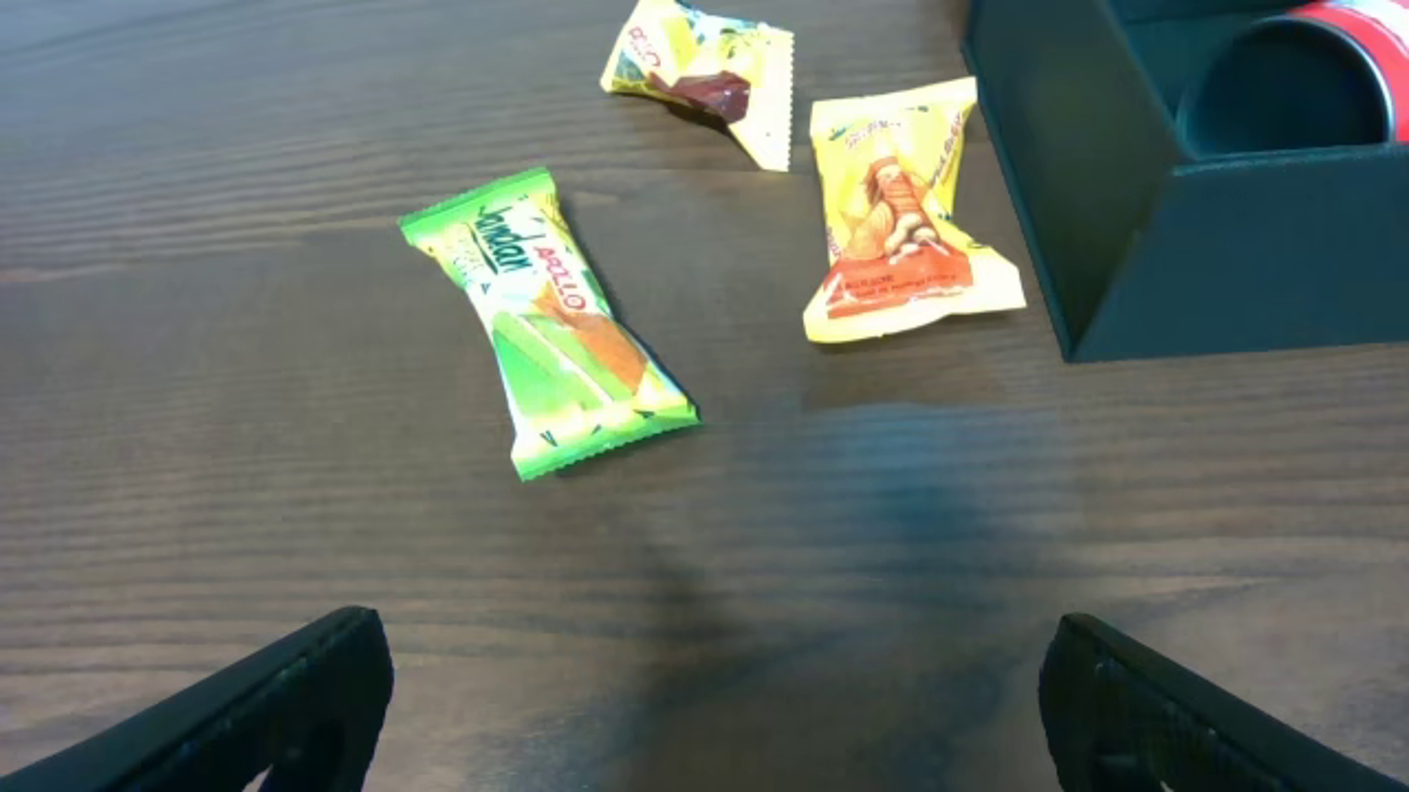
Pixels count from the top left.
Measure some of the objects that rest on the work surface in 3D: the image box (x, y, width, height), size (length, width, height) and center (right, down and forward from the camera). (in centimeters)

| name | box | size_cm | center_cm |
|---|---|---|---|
| green snack packet | [401, 167, 297, 313] | [12.0, 5.4, 3.0] | [-5.5, -2.4, 24.3] |
| yellow brown candy packet | [804, 77, 222, 266] | [10.9, 6.4, 3.6] | [6.7, -6.3, 24.8] |

